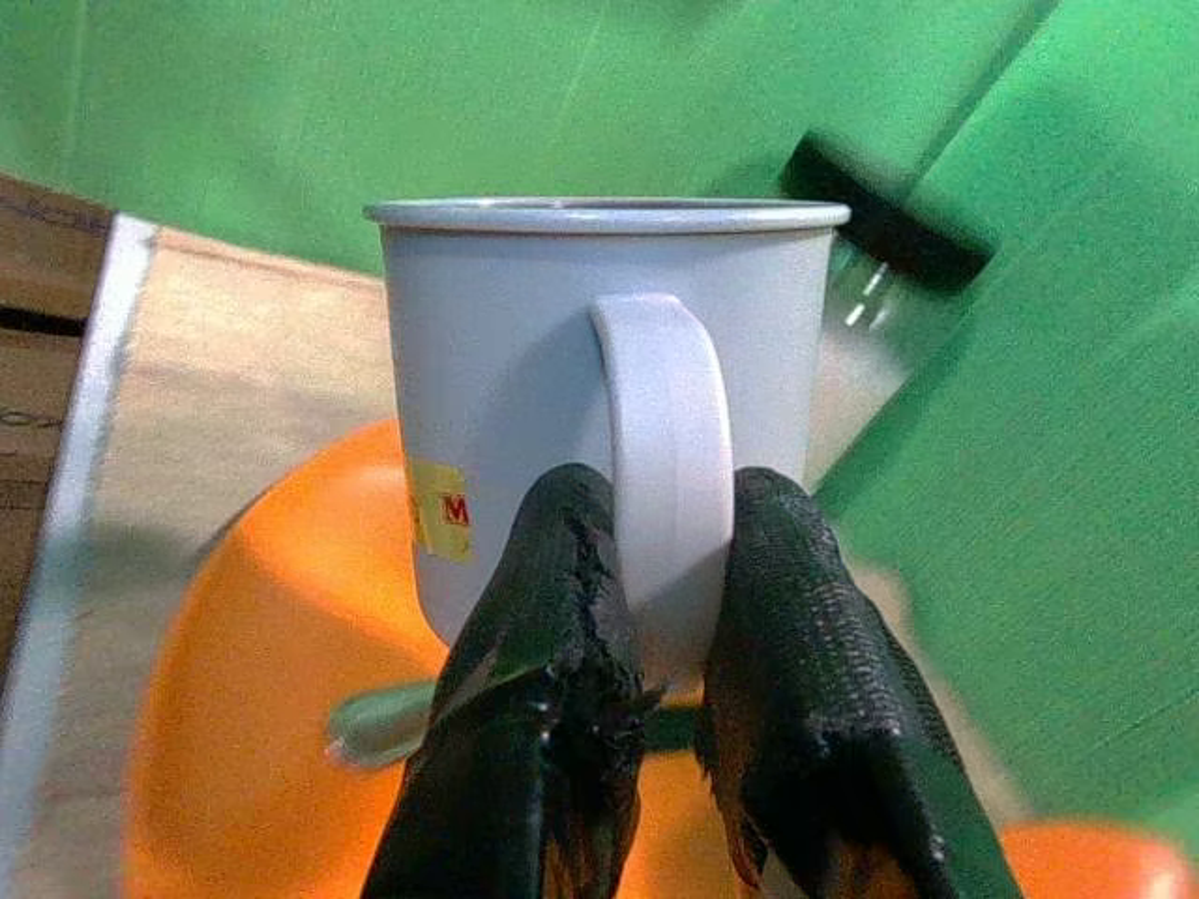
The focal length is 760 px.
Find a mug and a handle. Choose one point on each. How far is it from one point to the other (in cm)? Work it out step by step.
Mug: pixel (630, 338), depth ≈ 8.8 cm
Handle: pixel (671, 444), depth ≈ 7.7 cm
Difference in the image plane ≈ 1.3 cm
Depth difference = 8.8 − 7.7 = 1.1 cm
Distance = √(difference in the image plane² + depth difference²) = √(1.3² + 1.1²) = 1.7 cm
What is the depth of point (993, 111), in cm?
34.8
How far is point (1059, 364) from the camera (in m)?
0.308
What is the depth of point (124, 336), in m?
0.249
